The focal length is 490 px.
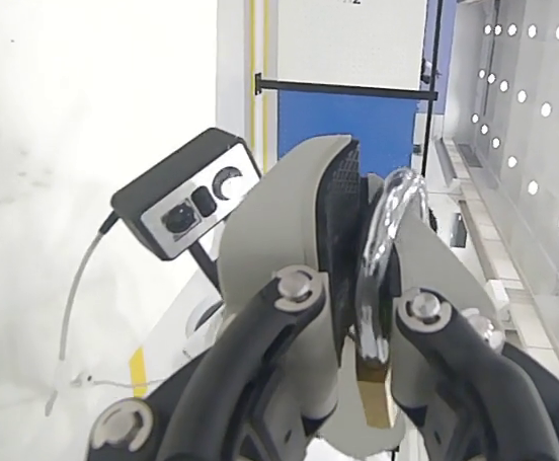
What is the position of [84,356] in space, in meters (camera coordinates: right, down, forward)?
(-0.162, 0.105, 0.452)

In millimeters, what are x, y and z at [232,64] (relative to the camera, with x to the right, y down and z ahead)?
(-274, -956, 2808)

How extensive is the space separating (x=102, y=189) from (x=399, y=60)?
284.3cm

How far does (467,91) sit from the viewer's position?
890.4 centimetres

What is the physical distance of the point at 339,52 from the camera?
9.810 feet

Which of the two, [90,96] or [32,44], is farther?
[90,96]

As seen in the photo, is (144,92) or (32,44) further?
(144,92)

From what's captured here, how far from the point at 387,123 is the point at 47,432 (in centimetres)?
290.6

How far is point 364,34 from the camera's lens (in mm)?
2909

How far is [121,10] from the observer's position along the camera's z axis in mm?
407

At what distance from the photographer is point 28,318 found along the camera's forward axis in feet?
1.20

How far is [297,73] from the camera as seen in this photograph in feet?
10.25

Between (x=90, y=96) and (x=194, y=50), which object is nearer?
(x=90, y=96)

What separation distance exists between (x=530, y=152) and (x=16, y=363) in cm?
916.2

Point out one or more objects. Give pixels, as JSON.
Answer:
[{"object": "silver shackle", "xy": [387, 218]}]

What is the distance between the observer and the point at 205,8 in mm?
577

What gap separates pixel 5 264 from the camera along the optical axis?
33.4 cm

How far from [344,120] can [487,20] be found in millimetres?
6974
